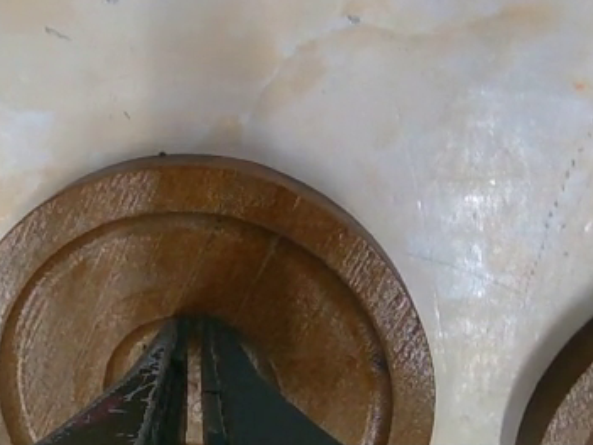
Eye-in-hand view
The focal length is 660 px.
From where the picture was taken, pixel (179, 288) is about 14 cm away.
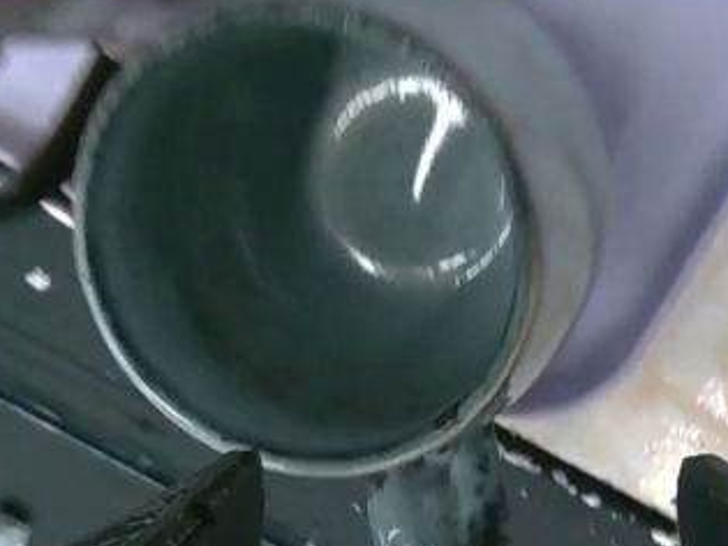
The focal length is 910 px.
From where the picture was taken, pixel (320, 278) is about 22 cm away.
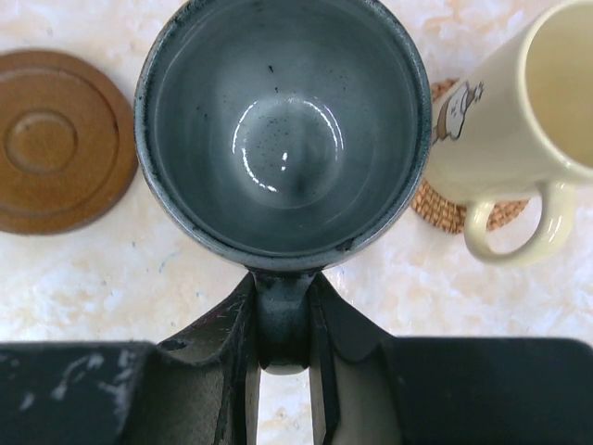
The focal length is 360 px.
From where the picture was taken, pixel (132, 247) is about 22 cm away.
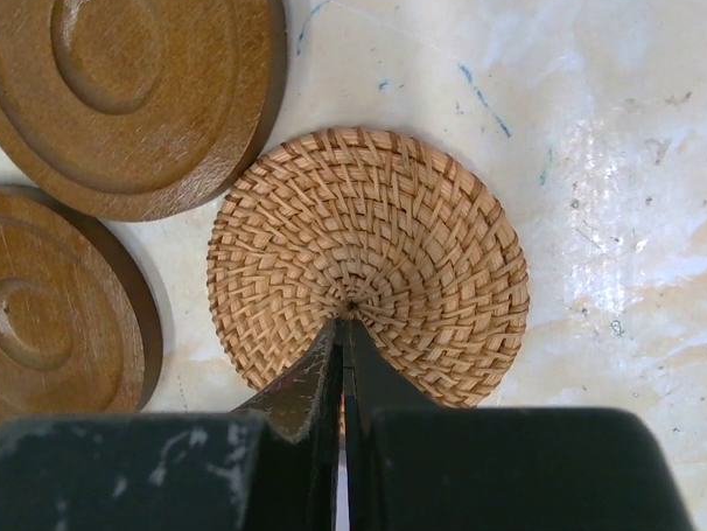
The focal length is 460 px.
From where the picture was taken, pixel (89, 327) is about 17 cm away.
